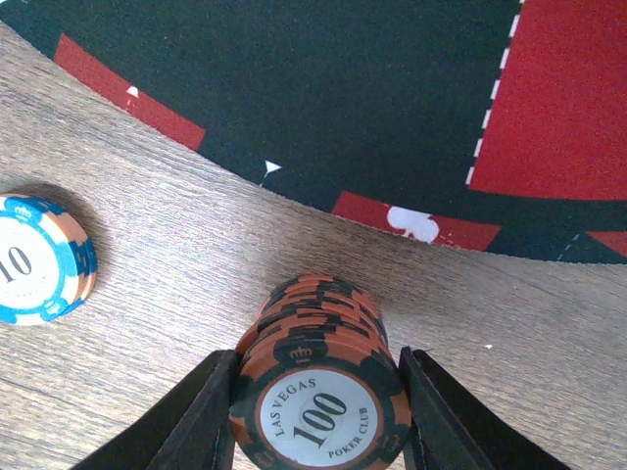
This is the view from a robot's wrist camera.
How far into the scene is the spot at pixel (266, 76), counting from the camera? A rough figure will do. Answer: The depth is 100 millimeters.
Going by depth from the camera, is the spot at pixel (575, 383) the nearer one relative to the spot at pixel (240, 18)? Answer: No.
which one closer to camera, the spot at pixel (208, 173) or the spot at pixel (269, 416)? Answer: Closer: the spot at pixel (269, 416)
